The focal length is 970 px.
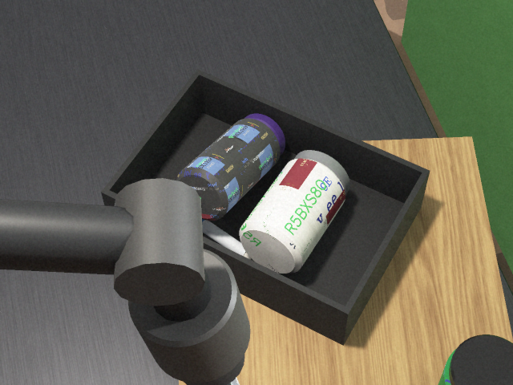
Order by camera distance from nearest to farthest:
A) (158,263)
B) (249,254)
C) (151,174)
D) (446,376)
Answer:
(158,263), (446,376), (249,254), (151,174)

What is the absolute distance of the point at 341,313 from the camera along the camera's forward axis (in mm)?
977

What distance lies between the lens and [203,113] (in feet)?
3.954

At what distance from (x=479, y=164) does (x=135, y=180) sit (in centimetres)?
100.0

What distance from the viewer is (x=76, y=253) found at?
55.0cm

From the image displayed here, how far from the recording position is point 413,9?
2.092 metres

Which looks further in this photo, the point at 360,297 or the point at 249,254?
the point at 249,254

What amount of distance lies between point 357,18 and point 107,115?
0.357 metres

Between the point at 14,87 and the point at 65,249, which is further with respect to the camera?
the point at 14,87

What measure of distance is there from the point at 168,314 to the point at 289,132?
55.0 cm

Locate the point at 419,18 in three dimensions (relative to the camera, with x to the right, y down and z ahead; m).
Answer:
(0.347, -0.371, 2.065)

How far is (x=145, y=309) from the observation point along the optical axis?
634mm

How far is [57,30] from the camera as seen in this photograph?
4.227 ft

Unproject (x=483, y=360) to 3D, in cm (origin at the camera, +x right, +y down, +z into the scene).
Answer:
(20.6, 15.2, 88.0)

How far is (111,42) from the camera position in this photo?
1.276 metres

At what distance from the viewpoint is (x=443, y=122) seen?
2.070 meters

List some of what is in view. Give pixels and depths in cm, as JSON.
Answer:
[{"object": "jar", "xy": [295, 212], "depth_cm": 102.7}]

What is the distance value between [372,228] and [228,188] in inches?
7.26
